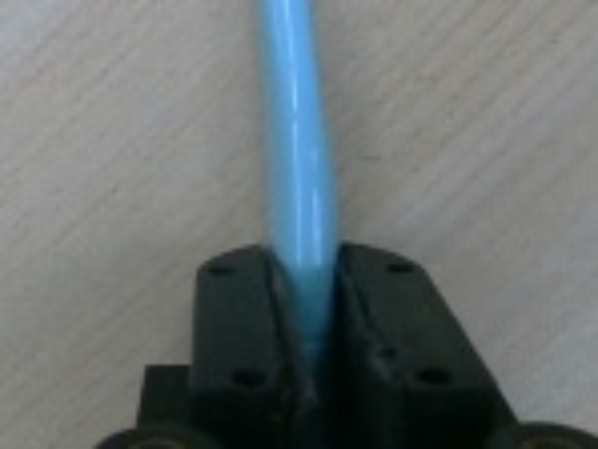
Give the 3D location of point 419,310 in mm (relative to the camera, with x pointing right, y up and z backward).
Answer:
(11, -8, -82)

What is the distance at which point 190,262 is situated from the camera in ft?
0.359

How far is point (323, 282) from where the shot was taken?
0.298ft

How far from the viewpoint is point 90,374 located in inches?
4.29

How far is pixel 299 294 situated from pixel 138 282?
0.090ft

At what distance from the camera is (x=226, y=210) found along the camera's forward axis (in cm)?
10.9

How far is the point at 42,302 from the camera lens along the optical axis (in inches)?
4.24

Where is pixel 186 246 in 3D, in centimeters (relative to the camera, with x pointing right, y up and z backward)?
(-1.4, -0.3, -10.9)

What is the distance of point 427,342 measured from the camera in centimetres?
7.7

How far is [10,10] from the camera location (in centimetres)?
10.5

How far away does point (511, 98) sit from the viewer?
0.367 ft

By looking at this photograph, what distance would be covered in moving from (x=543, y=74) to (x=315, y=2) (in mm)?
30

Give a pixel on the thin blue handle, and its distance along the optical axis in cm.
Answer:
(294, 94), 10.6 cm

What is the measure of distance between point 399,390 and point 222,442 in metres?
0.015

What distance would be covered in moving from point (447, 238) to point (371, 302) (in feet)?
0.105
